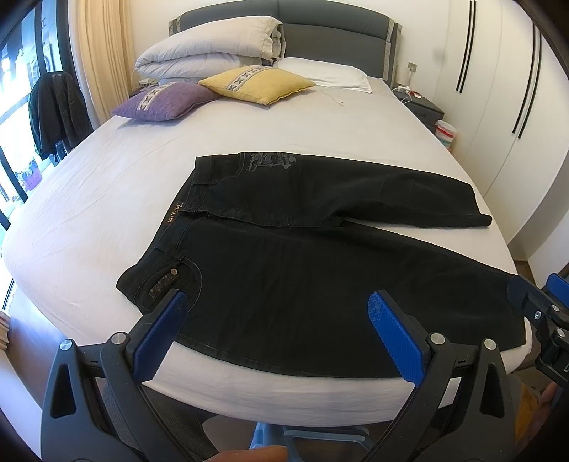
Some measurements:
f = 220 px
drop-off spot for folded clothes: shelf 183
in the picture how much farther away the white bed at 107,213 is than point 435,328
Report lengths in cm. about 17 cm
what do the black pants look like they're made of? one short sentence they look like they're made of dark denim or a similar fabric.
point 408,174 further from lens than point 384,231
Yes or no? yes
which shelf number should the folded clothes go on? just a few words shelf 183
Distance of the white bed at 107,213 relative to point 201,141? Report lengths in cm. about 35 cm
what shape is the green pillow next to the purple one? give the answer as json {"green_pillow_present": false, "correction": "the pillow next to the purple one is yellow", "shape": "rectangular"}
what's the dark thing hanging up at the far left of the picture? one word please jacket
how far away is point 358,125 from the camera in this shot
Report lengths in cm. about 70 cm
